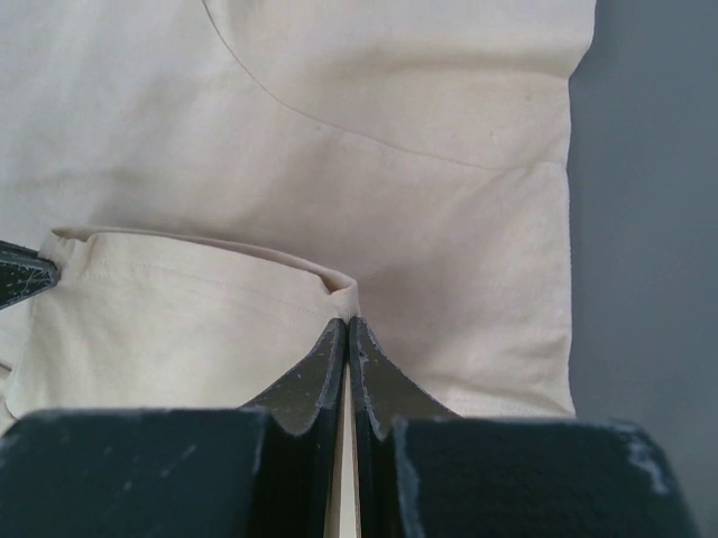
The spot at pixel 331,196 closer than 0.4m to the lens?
yes
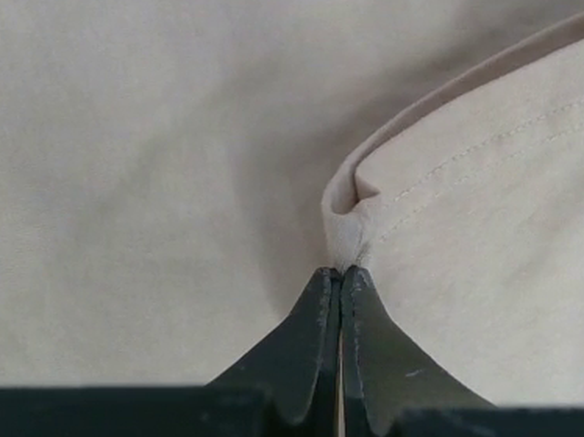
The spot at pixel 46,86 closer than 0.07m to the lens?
no
